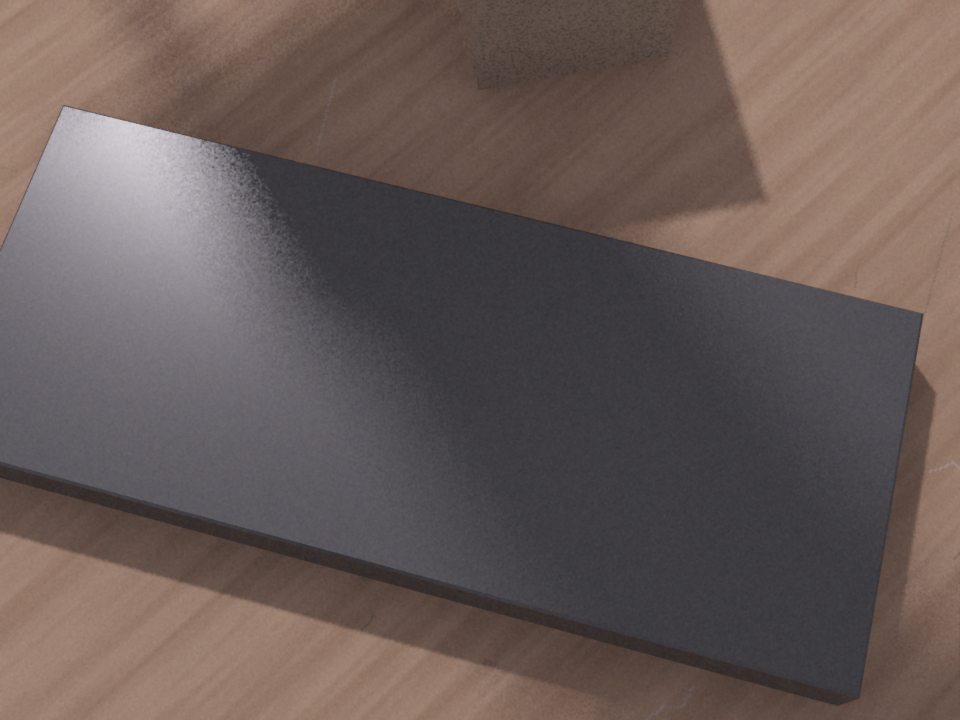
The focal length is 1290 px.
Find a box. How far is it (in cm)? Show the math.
Location: (456, 400)
Opposite edges: (402, 587), (494, 209)
Span in the image = √((494 - 402)² + (587 - 209)²) = 389 px
True span ≈ 10.8 cm
Depth = focal length · true span / span in the image = 1290 · 10.8 / 389 = 35.8 cm
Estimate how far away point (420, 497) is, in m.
0.337
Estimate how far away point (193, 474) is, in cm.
33.9
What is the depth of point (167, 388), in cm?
34.7
